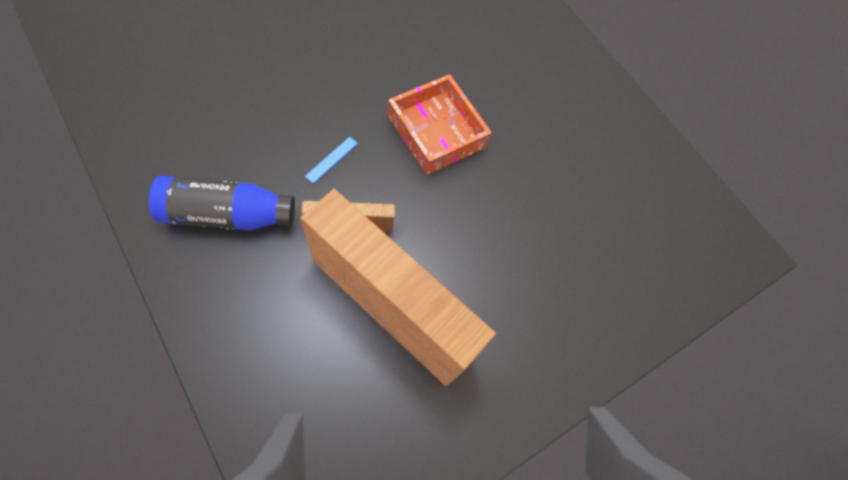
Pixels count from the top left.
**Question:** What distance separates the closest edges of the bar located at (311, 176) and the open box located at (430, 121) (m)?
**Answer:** 0.05

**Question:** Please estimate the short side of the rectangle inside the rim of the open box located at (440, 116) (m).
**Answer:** 0.07

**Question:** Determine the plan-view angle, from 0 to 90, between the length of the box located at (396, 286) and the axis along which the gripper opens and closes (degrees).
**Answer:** 43

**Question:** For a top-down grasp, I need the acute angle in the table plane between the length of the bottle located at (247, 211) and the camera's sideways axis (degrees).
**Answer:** 3

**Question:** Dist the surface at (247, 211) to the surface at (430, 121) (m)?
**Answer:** 0.23

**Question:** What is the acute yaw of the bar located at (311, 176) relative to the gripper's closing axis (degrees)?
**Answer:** 49

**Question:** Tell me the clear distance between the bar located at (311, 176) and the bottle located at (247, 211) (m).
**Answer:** 0.04

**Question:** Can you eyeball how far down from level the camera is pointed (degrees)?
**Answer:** 67

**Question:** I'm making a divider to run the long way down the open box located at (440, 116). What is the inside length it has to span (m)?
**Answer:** 0.08

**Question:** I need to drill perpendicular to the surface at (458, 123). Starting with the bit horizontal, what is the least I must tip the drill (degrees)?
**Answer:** 89

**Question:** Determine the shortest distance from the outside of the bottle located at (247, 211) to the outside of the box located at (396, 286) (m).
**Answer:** 0.04

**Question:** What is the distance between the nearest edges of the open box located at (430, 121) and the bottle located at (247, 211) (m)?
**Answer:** 0.14

